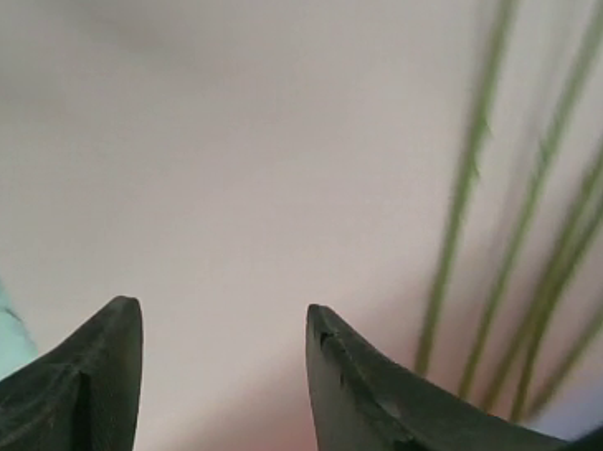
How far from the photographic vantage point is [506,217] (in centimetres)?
30.6

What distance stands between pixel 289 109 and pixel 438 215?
90mm

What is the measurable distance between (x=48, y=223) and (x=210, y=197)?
0.181 ft

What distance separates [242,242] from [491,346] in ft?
0.516

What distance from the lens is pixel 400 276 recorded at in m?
0.281

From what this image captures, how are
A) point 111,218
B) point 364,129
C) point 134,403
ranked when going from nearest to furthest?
point 134,403
point 111,218
point 364,129

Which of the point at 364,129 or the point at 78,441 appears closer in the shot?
the point at 78,441

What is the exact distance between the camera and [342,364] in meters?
0.107

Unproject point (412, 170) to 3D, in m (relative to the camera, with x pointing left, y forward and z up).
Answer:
(-0.044, 0.267, 0.022)

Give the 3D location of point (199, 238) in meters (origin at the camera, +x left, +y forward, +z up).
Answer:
(0.036, 0.222, -0.005)

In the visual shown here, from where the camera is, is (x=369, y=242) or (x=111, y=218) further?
(x=369, y=242)

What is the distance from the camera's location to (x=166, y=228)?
0.214 meters

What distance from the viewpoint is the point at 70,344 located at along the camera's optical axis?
4.55 inches

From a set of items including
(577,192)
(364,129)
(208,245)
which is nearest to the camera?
(208,245)

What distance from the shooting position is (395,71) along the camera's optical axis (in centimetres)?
24.9

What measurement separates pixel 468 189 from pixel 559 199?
0.062 metres

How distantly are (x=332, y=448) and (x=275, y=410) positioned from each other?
15.2 centimetres

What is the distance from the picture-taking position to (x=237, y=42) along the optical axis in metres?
0.210

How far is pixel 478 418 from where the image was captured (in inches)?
3.35

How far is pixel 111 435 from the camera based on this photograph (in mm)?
114

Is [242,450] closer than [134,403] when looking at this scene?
No

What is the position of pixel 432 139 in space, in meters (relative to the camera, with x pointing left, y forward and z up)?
(-0.051, 0.268, 0.034)
